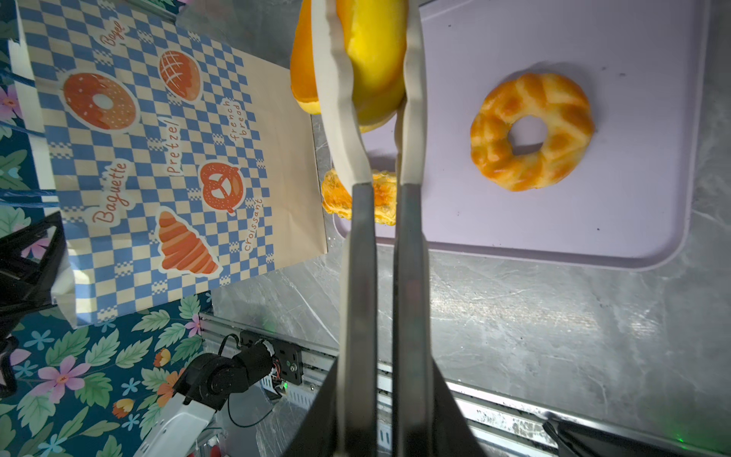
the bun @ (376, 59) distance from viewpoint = 9.1 cm
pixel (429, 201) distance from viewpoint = 32.5 cm
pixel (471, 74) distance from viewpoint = 28.7 cm
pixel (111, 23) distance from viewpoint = 24.0 cm
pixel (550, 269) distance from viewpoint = 26.6 cm
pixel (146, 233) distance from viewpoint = 22.8 cm
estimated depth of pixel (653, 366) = 23.0 cm
